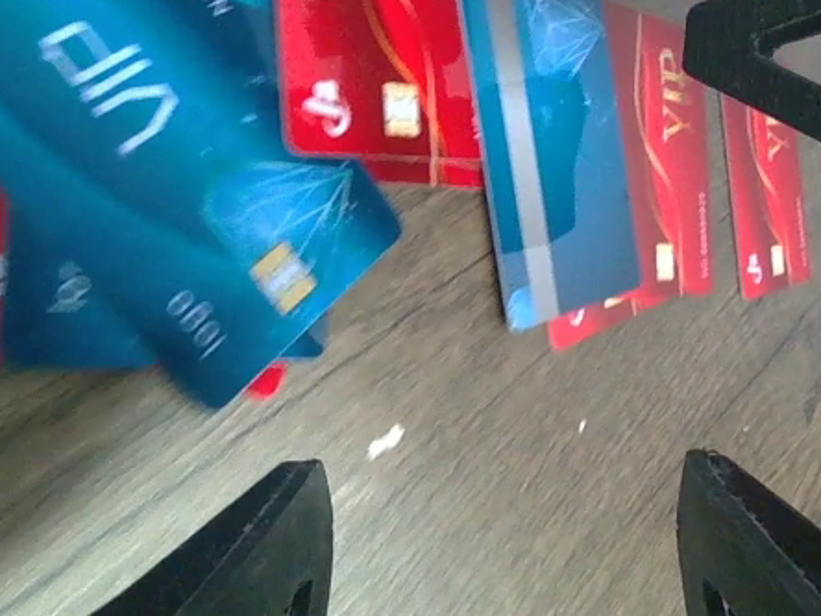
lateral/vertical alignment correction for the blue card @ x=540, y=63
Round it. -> 1 cm to the right / 3 cm up.
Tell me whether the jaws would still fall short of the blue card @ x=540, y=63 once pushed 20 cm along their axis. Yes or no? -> No.
